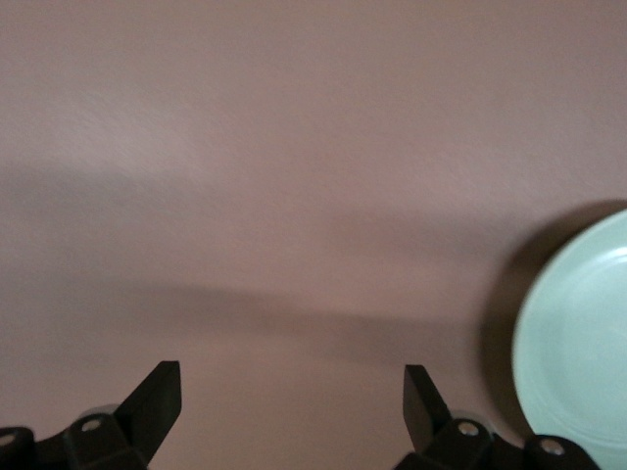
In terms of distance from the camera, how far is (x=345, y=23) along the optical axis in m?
0.242

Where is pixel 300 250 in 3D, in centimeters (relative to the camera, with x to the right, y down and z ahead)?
(-1.1, 0.7, 25.9)

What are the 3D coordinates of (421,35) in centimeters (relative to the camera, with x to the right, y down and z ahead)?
(6.8, -13.1, 24.3)

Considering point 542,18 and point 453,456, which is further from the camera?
point 542,18

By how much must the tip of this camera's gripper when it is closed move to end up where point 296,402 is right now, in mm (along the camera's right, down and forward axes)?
(-4, 55, 108)

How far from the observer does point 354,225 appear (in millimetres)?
257

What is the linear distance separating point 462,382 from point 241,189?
0.207m

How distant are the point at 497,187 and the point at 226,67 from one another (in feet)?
0.641

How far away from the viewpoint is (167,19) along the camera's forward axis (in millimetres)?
241

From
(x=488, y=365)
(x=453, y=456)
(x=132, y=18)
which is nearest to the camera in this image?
(x=453, y=456)

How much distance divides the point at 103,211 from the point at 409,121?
0.699 ft

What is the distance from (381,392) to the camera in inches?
10.67

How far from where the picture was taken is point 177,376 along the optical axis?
0.490 ft

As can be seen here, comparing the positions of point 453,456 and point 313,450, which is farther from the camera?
point 313,450

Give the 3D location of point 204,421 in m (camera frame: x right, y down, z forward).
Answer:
(-0.081, 0.132, 0.273)

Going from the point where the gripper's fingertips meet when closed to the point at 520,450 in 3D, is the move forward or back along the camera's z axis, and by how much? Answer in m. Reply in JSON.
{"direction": "back", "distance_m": 0.063}

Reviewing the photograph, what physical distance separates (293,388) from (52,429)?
178 millimetres

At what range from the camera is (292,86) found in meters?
0.246

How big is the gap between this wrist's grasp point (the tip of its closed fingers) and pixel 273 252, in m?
0.110

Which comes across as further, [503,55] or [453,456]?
[503,55]

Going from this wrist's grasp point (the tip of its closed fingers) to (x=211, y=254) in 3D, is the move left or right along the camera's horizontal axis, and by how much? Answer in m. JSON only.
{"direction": "left", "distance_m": 0.062}

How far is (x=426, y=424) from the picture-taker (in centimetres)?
11.7

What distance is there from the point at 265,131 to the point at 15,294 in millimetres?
207

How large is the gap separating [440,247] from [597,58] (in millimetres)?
157

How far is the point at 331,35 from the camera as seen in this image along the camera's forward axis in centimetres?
24.2

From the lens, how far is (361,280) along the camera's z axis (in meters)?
0.261

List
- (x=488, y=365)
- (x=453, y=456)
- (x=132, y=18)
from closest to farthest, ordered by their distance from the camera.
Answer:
(x=453, y=456) → (x=132, y=18) → (x=488, y=365)
